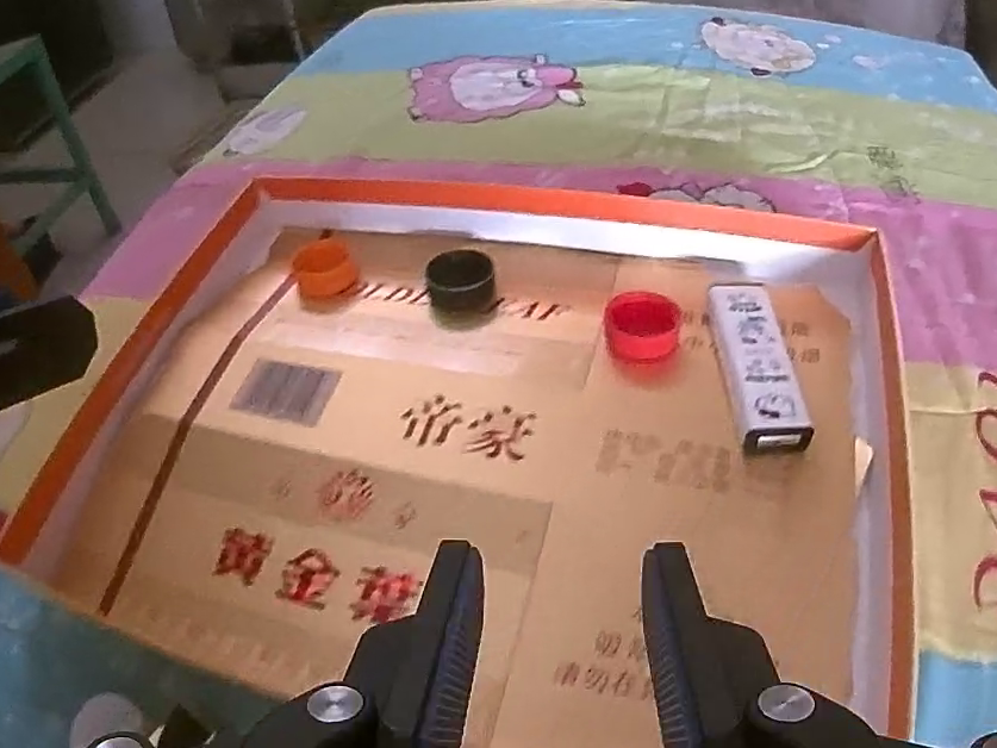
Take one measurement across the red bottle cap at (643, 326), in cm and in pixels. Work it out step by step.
Real size ≈ 3.0 cm
Edges: (604, 326), (679, 326)
Size in the image = 679 - 604 = 75 px
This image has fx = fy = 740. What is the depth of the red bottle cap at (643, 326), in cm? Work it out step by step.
Depth = focal length * real size / size in the image = 740 * 3.0 / 75 = 29.6 cm
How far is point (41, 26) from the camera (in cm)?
189.6
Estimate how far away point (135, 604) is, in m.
0.219
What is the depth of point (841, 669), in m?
0.200
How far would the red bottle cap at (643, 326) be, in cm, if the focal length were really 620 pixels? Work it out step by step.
Depth = focal length * real size / size in the image = 620 * 3.0 / 75 = 24.8 cm
